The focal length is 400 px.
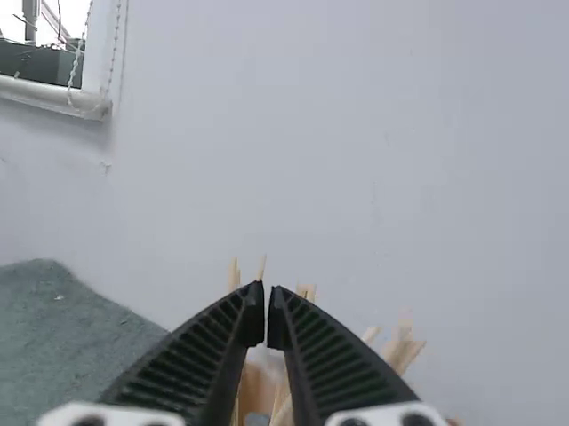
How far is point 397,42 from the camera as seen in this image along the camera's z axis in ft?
1.085

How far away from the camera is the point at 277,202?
40.1 centimetres

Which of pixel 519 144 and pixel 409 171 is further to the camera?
pixel 409 171

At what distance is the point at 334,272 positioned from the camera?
1.271 ft

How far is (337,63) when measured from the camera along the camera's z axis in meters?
0.354

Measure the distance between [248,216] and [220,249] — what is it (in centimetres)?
5.5

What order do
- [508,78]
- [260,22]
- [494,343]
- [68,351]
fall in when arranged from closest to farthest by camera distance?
[508,78]
[494,343]
[260,22]
[68,351]

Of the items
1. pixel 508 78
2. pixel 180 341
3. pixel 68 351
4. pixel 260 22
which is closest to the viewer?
pixel 180 341

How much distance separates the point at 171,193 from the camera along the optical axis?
455 mm

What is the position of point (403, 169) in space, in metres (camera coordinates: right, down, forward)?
(0.095, -0.038, 0.345)

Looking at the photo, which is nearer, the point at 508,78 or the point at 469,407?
the point at 508,78

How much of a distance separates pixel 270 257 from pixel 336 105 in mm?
166

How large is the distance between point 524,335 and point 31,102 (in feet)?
1.950

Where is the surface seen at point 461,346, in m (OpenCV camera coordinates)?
(0.147, 0.116, 0.350)

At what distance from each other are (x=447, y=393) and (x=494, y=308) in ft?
0.304

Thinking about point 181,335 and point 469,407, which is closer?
point 181,335

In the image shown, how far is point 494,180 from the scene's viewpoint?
31.7 centimetres

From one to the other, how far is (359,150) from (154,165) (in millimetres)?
241

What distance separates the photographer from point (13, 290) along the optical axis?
0.509 meters

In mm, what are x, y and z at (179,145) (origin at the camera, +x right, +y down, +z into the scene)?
(-125, -75, 440)

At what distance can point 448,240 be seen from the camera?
0.339m

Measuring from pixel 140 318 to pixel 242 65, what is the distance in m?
0.332

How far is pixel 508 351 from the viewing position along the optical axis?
1.097ft
